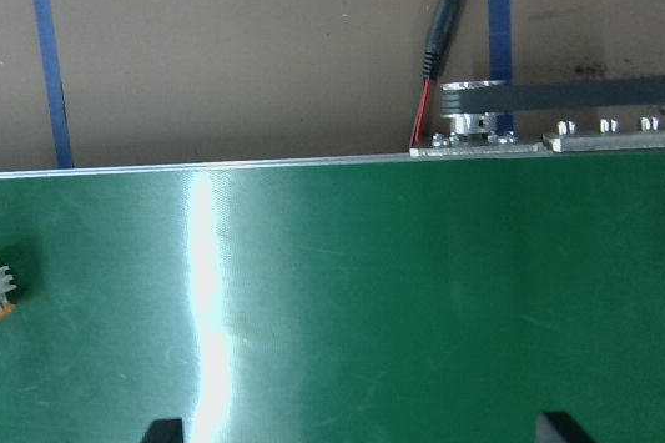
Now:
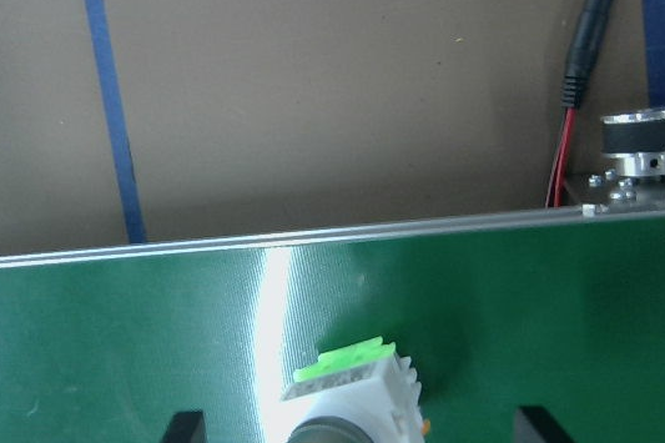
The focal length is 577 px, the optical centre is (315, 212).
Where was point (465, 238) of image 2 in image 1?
[323, 171]
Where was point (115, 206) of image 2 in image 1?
[47, 142]
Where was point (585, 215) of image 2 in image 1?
[412, 156]
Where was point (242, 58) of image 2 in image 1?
[165, 16]
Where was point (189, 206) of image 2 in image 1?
[113, 144]
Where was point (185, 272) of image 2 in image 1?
[101, 191]
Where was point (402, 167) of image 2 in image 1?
[295, 120]
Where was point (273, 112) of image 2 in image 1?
[190, 66]
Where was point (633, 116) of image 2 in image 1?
[462, 84]
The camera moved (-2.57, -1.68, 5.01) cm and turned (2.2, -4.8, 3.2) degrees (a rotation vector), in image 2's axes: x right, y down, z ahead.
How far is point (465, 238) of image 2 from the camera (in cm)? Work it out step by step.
Same point in image 1: (323, 171)
Lens distortion: small
Without the rotation = (323, 171) rotated by (-2.2, 4.8, -3.2) degrees = (370, 191)
Parallax in x = 370 - 465 = -95 px
Pixels from centre = 370 - 315 = 55 px
Depth = (focal length × move right - pixels from centre × move ahead) / parallax = (577 × (-2.57) - 55 × 5.01) / (-95) = (-1482.89 - 275.55) / (-95) = -1758.44 / (-95) = 18.5 cm
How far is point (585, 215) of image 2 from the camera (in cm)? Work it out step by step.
Same point in image 1: (412, 156)
Lens distortion: small
Without the rotation = (412, 156) rotated by (-2.2, 4.8, -3.2) degrees = (459, 171)
Parallax in x = 459 - 585 = -126 px
Pixels from centre = 459 - 315 = 144 px
Depth = (focal length × move right - pixels from centre × move ahead) / parallax = (577 × (-2.57) - 144 × 5.01) / (-126) = (-1482.89 - 721.44) / (-126) = -2204.33 / (-126) = 17.5 cm
